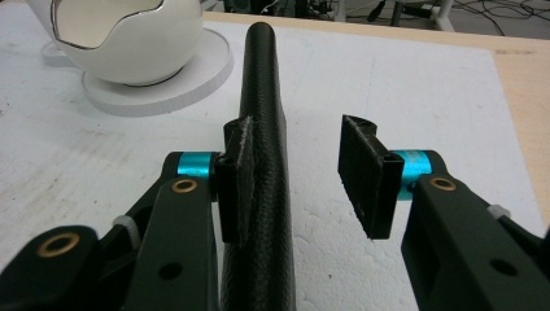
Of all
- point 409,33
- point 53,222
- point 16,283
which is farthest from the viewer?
point 409,33

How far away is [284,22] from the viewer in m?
0.422

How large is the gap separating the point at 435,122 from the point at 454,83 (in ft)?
0.225

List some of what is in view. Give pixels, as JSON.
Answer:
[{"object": "case", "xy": [262, 97]}]

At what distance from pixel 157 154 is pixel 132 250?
18.8 centimetres

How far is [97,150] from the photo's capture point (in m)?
0.249

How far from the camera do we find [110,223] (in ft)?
0.653

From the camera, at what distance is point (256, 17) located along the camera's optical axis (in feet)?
1.402

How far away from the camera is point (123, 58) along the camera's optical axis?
236 mm

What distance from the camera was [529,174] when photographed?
0.206m

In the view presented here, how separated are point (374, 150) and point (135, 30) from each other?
219mm

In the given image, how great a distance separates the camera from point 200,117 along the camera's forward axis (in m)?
0.270

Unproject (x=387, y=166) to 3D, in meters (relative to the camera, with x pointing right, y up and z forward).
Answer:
(0.032, -0.003, 0.080)

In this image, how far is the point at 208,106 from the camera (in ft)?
0.917

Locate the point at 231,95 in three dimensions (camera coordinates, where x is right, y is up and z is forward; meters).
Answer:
(-0.044, 0.062, 0.290)

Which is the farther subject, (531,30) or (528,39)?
(531,30)

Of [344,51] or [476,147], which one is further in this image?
[344,51]

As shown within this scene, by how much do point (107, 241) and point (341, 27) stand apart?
41.6 cm
